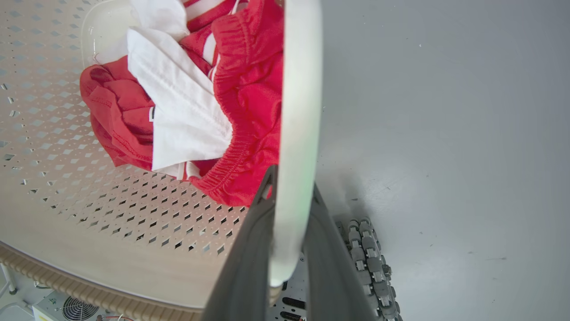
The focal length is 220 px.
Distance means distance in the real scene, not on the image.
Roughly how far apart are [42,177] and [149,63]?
0.163 meters

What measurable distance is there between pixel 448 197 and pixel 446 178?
0.088 ft

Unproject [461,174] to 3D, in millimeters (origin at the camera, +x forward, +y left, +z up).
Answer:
(274, -227, -21)

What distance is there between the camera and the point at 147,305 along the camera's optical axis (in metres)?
0.120

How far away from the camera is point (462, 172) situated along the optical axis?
27.4cm

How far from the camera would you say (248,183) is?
18.8cm

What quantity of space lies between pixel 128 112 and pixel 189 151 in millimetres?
81

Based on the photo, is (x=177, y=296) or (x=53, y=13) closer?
(x=177, y=296)

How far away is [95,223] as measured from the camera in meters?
0.190

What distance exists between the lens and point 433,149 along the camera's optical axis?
27.0 centimetres

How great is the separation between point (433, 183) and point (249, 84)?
0.257 meters

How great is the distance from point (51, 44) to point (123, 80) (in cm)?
9.4

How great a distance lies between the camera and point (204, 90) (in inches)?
7.00

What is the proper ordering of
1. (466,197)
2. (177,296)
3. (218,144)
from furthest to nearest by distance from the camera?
1. (466,197)
2. (218,144)
3. (177,296)

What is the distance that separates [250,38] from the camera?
0.155 m

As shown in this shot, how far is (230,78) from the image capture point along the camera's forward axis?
16.5cm

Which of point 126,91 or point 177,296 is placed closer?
point 177,296

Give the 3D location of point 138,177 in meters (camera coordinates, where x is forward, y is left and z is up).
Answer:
(0.241, 0.159, -0.022)

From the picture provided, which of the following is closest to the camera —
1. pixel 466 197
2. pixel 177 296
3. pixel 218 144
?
pixel 177 296

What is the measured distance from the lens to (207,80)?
180mm

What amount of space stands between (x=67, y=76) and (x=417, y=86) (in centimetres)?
40.9

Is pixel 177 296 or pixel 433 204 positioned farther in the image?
pixel 433 204

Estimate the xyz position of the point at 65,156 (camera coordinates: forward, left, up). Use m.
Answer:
(0.230, 0.234, 0.001)
